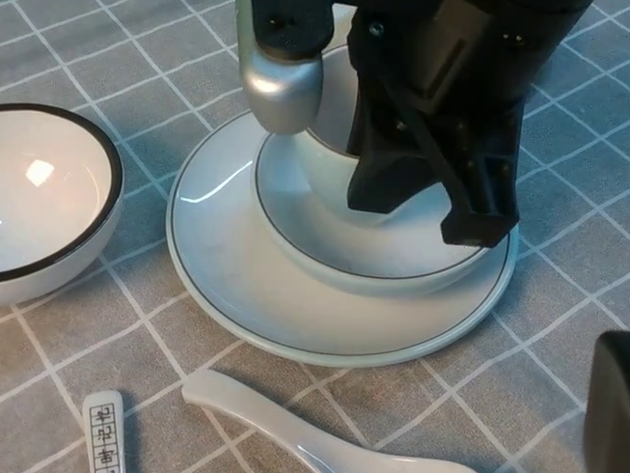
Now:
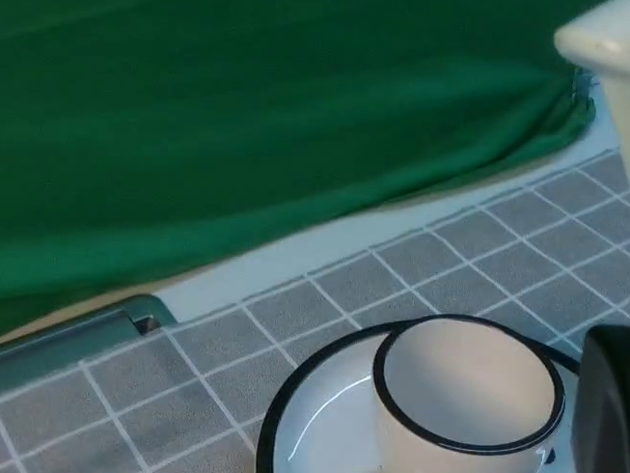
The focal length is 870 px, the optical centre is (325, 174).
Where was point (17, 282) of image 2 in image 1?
out of view
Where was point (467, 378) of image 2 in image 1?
out of view
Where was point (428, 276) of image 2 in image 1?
out of view
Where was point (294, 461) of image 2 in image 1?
hidden
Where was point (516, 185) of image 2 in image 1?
out of view
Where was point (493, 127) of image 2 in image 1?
out of view
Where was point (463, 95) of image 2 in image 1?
out of view
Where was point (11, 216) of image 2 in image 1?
out of view
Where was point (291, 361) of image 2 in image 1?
out of view
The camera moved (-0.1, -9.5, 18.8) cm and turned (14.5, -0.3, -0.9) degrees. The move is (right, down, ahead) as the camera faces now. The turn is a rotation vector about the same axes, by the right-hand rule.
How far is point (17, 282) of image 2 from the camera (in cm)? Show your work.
In image 1: out of view, so can't triangulate
Depth by eye ≈ 46.8 cm
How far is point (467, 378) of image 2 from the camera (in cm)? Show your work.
In image 1: out of view, so can't triangulate
Depth by eye ≈ 37.1 cm
